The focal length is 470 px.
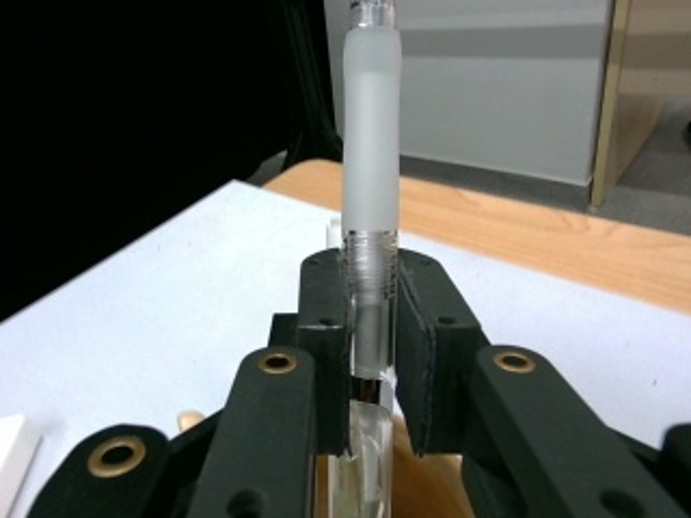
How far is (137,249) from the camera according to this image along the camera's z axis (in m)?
0.388

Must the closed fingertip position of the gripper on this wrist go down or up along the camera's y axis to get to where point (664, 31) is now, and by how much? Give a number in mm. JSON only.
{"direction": "up", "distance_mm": 502}

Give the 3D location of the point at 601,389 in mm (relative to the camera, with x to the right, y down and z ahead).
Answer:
(113, 58, 211)

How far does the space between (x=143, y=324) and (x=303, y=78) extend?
993mm

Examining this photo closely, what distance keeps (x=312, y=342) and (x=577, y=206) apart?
1398mm

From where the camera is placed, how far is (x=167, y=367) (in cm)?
27.3

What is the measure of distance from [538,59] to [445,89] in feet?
0.885

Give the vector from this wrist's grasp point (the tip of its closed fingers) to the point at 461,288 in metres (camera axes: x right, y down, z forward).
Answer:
(0.064, 0.011, 0.167)

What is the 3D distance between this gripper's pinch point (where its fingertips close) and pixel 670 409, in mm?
166

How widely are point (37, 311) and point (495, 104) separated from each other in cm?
126.8

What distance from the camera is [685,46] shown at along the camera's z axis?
40.86 inches

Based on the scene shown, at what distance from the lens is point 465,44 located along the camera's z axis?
128.0 centimetres

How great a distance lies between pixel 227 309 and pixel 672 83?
121.2cm

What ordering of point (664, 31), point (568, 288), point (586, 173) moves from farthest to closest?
point (586, 173), point (664, 31), point (568, 288)

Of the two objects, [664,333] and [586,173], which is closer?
[664,333]

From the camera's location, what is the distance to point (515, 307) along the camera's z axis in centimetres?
25.9

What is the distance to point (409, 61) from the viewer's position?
141.1cm

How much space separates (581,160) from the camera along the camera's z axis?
1285 mm

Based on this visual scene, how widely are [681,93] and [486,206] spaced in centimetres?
101.9

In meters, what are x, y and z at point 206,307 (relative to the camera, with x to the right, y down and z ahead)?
(-0.094, 0.033, 0.311)

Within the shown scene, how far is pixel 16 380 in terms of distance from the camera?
28.6 centimetres

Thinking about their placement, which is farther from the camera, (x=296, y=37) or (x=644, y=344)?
(x=296, y=37)

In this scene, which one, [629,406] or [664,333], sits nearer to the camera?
[629,406]

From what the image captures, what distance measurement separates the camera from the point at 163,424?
24.0 cm

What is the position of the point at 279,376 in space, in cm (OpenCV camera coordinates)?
(-0.9, 1.7, 6.6)

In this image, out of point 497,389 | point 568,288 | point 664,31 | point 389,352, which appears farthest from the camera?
point 664,31

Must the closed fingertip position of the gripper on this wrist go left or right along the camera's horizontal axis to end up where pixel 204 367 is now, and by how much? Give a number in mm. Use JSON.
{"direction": "left", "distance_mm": 86}
